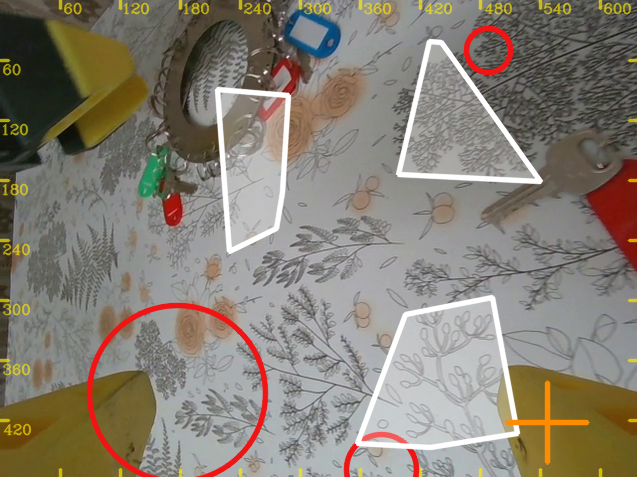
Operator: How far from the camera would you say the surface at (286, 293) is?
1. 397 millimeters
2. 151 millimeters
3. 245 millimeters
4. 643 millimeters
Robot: 3
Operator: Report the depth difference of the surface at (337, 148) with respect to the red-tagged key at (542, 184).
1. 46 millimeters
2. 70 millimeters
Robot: 2
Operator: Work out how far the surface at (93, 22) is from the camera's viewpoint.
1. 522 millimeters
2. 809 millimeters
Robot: 1
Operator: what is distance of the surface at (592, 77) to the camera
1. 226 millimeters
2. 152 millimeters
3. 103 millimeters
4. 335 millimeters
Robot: 2
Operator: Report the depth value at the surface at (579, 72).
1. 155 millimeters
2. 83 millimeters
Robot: 1
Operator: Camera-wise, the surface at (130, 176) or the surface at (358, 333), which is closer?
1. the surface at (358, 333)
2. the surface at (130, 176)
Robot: 1
